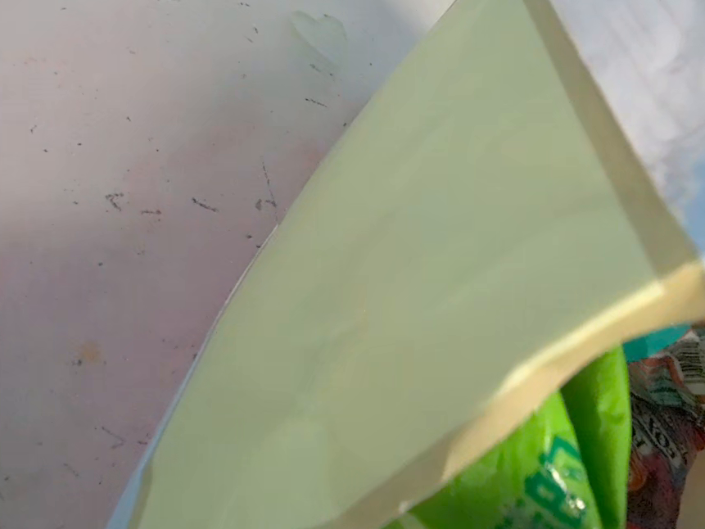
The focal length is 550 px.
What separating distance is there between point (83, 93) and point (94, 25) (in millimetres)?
33

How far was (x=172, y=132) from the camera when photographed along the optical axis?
0.25m

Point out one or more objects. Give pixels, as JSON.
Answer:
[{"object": "green packet", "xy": [522, 515]}]

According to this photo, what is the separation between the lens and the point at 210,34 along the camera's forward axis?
11.11 inches

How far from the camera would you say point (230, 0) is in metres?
0.30

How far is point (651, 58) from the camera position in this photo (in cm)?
5.6

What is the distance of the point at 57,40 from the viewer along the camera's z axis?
0.25 meters

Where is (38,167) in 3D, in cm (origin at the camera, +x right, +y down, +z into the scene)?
(-10.6, -3.3, 22.5)

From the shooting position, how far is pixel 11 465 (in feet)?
0.62

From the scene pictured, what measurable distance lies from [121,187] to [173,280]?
3.9cm

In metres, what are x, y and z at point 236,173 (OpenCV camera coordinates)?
(-0.047, -0.038, 0.259)

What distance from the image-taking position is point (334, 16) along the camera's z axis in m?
0.33

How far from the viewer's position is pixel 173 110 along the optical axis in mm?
258
